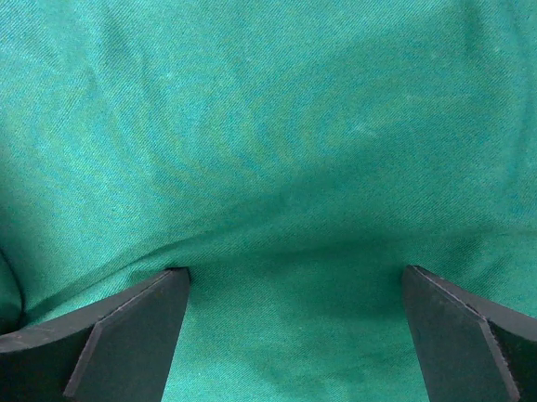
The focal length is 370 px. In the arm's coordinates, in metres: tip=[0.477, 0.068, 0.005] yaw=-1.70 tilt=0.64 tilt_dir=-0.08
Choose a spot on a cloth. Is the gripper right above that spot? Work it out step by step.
Cloth: at (294, 150)
Spot straight below the gripper: (288, 267)
Offset right in the picture ≈ 0.002 m
Offset up in the picture ≈ 0.047 m
Picture right, in the arm's axes = (cos(yaw), sin(yaw)) = (cos(-1.70), sin(-1.70)) = (-0.129, -0.992)
Picture up, in the arm's axes = (-sin(yaw), cos(yaw)) = (0.992, -0.129)
Move = offset right × picture right + offset up × picture up = 0.002 × (-0.129, -0.992) + 0.047 × (0.992, -0.129) = (0.046, -0.008) m
New position = tip + move = (0.477, 0.068) + (0.046, -0.008) = (0.523, 0.060) m
Distance to move = √(0.046² + (-0.008)²) = 0.047 m
Lined up (within 0.02 m)? 0.047 ≥ 0.02, so no
